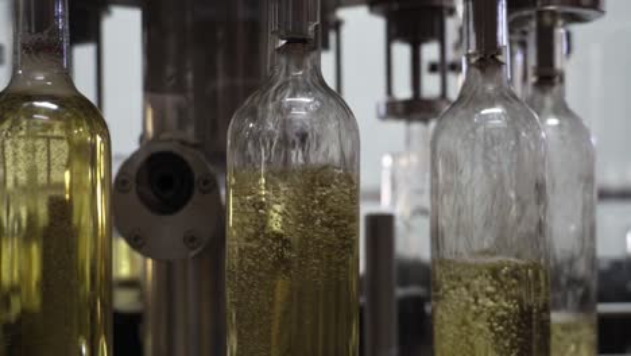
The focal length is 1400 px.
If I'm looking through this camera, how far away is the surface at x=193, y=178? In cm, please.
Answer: Approx. 89.9cm
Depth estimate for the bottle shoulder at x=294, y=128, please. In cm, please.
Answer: Approx. 82.9cm
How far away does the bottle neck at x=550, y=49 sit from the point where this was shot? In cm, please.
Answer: Approx. 99.3cm
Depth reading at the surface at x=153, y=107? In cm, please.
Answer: Approx. 92.0cm
